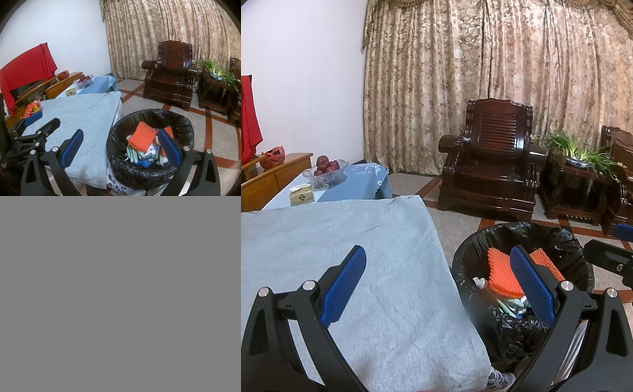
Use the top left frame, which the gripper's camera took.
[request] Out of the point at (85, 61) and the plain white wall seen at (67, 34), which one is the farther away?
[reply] the point at (85, 61)
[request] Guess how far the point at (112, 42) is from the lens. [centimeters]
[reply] about 229.0 cm
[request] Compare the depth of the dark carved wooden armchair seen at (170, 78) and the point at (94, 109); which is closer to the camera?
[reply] the point at (94, 109)
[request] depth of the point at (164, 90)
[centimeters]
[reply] about 125.1 cm
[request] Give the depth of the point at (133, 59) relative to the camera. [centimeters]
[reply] about 222.1 cm
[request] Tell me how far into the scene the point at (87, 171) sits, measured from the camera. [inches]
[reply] about 9.8 in
